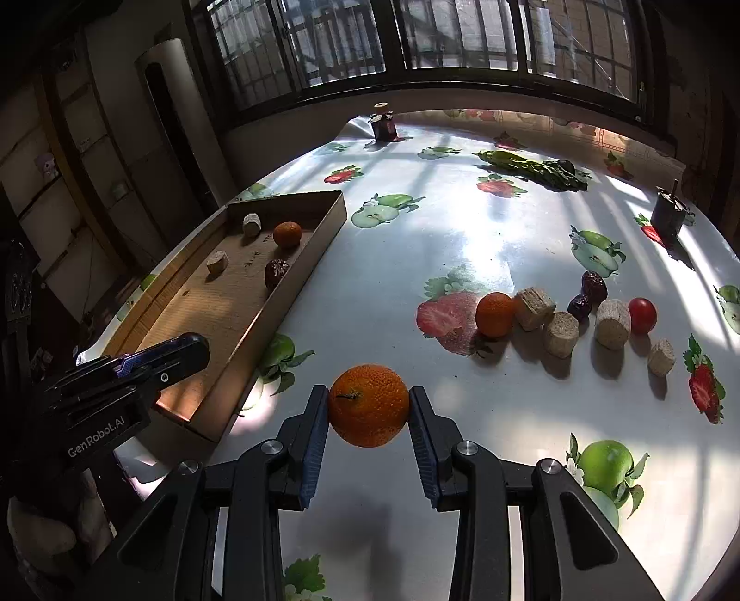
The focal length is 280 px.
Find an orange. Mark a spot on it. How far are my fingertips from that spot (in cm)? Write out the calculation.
Where the fingertips would meet: at (367, 397), depth ≈ 12.9 cm
Orange: at (368, 399), depth ≈ 10.8 cm
Ahead = object depth - fingertip depth = 10.8 - 12.9 = -2.1 cm
Right of the fingertips ≈ 0.0 cm
Down from the fingertips ≈ -0.5 cm
Distance = √(ahead² + right² + down²) = √((-2.1)² + 0.0² + (-0.5)²) = 2.2 cm
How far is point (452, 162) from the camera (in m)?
0.429
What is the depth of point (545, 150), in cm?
44.4
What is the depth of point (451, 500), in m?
0.065
